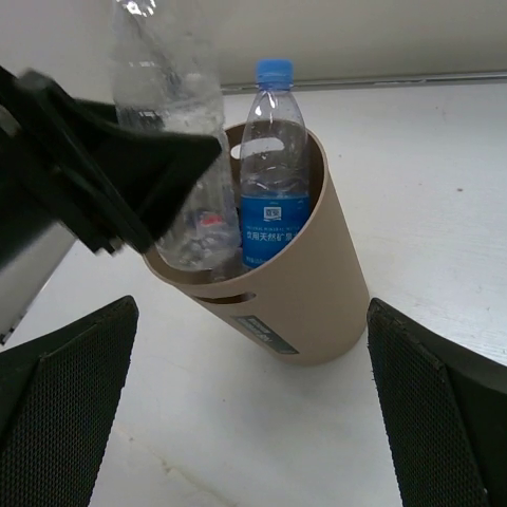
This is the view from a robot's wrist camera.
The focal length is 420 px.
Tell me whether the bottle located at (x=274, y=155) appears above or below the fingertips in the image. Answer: The bottle located at (x=274, y=155) appears above the fingertips in the image.
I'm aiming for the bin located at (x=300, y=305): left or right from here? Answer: Right!
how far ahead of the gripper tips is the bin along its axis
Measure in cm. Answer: 12.8 cm more.
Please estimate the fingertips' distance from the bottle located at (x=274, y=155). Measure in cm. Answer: That's about 23.7 cm.
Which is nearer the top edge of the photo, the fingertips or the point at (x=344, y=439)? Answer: The fingertips are nearer the top of the photo than the point at (x=344, y=439).
